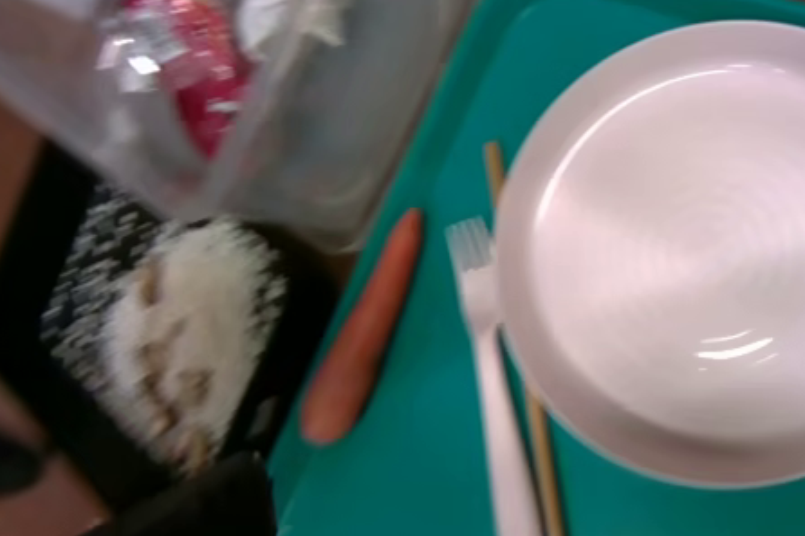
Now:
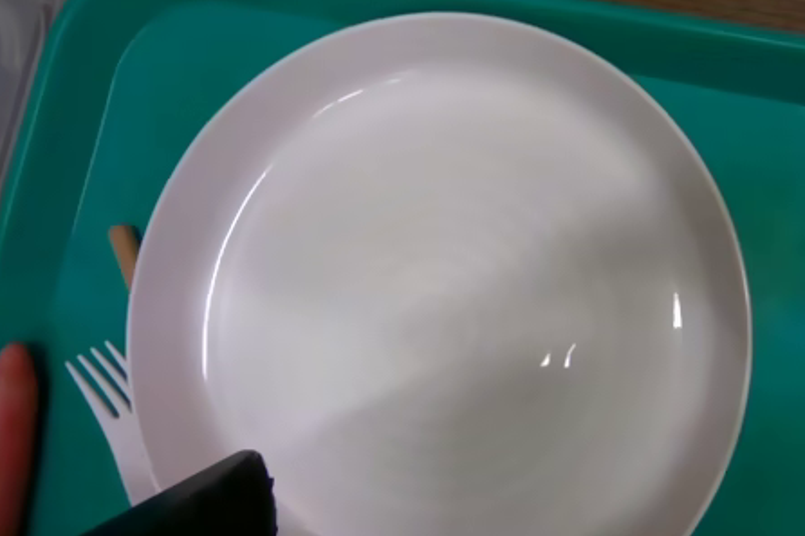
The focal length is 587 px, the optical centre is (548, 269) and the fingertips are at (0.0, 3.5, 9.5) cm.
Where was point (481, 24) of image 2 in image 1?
[799, 34]
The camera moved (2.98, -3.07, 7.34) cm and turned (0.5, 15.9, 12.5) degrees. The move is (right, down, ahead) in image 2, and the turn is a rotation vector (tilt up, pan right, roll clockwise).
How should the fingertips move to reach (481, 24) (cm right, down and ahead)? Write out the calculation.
Match in image 1: (799, 34)
Lens distortion: small
Corrected for the turn = (799, 34) rotated by (-0.5, -15.9, -12.5) degrees = (572, 26)
Shift in x = 572 - 481 = 91 px
Pixels from centre = 572 - 548 = 24 px
Depth = (focal length · move right - pixels from centre · move ahead) / shift = (587 · 2.98 - 24 · 7.34) / 91 = (1749.26 - 176.16) / 91 = 1573.1 / 91 = 17.3 cm
Right of the camera = (x - centre x) · depth / focal length = (481 - 548) · 17.3 / 587 = -2.0 cm
Down from the camera = (y - centre y) · depth / focal length = (24 - 269) · 17.3 / 587 = -7.2 cm
Offset = (right, down, depth) - fingertips = (-2.0, -7.2, 17.3) - (0.0, 3.5, 9.5) = (-2.0, -10.7, 7.8) cm
Is that point where the fingertips would close? no
